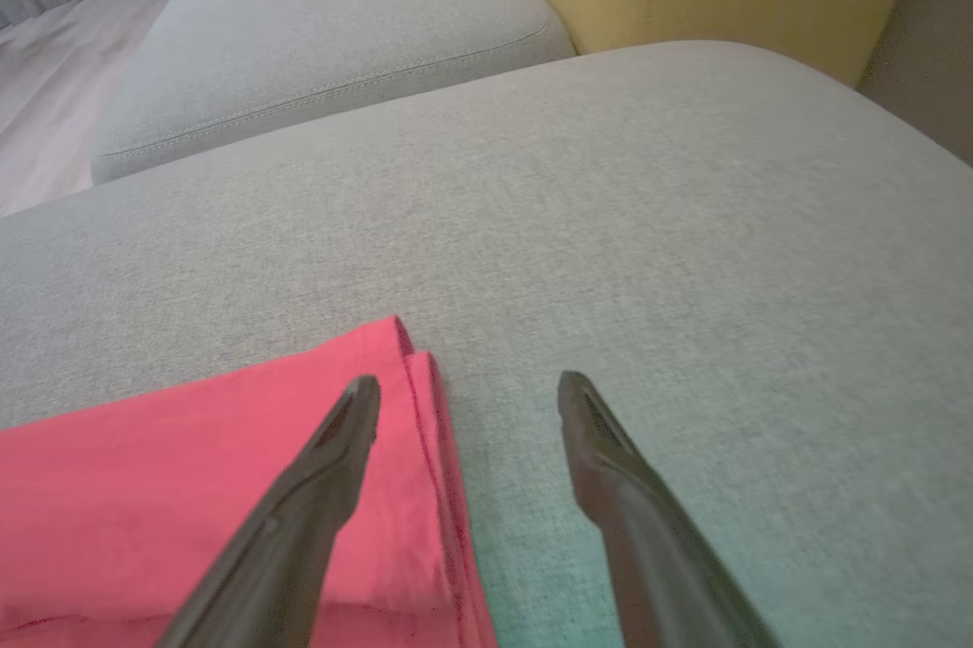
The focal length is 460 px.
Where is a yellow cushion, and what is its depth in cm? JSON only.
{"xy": [809, 19], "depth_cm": 42.2}
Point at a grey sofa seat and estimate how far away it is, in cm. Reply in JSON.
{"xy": [648, 215], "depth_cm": 21.1}
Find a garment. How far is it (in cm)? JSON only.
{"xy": [50, 528], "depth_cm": 13.7}
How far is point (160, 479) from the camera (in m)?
0.148
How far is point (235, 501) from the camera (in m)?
0.138
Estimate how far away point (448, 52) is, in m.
0.452
